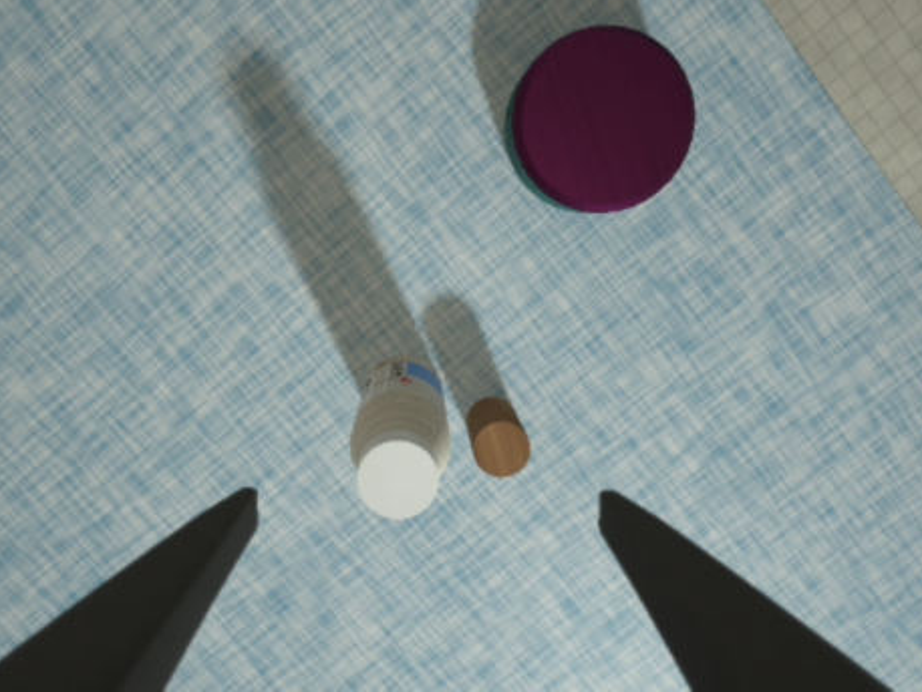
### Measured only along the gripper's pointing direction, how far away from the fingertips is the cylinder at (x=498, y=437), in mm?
163 mm

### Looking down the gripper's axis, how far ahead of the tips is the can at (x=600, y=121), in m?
0.167 m

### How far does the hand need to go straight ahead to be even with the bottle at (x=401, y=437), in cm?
9.2 cm

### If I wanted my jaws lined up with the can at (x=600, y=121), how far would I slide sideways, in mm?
79 mm to the right

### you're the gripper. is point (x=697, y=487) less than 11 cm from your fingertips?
no

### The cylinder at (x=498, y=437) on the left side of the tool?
no

